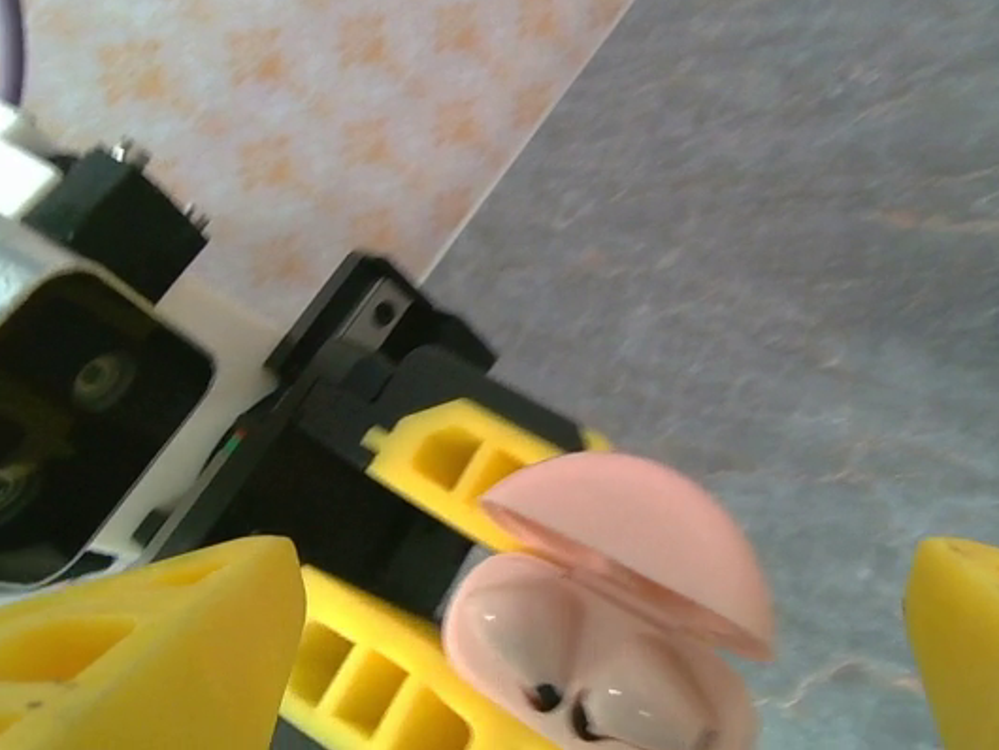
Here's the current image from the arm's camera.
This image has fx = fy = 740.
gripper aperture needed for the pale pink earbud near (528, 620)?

Around 0.014 m across.

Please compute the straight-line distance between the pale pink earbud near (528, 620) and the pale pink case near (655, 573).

They're about 0.022 m apart.

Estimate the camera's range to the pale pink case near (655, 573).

0.098 m or so.

